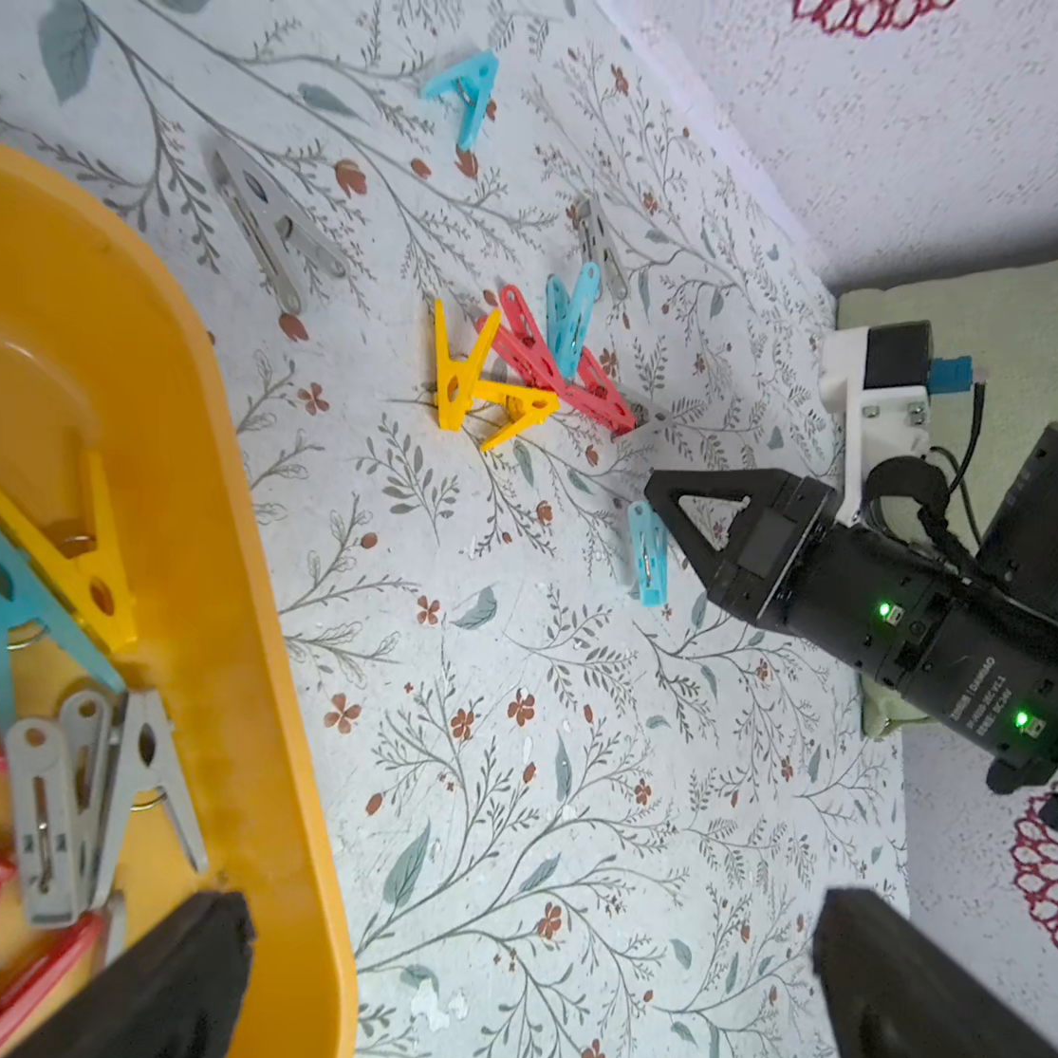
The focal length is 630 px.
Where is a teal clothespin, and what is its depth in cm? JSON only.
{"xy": [647, 551], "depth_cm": 38.5}
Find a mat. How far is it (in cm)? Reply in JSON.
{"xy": [570, 788], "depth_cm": 32.4}
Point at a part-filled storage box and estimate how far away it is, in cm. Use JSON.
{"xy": [167, 551], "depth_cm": 18.5}
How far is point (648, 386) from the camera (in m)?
0.41
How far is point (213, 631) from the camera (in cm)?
17.7
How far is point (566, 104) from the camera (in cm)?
38.7
